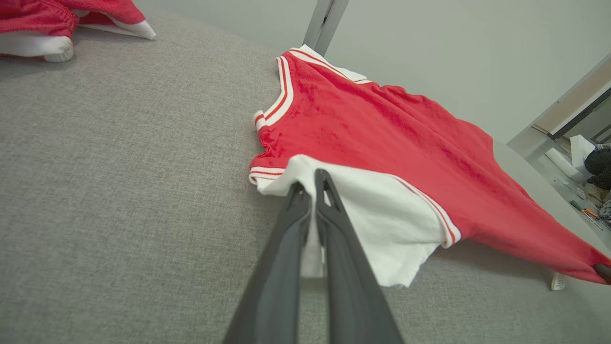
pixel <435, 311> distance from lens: 17.6 cm
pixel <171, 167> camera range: 16.5 cm
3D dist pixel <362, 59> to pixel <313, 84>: 52.3 cm
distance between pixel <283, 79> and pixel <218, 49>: 9.6 cm
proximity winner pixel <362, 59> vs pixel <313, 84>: pixel <313, 84>
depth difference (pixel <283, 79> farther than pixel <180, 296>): 17.1 cm
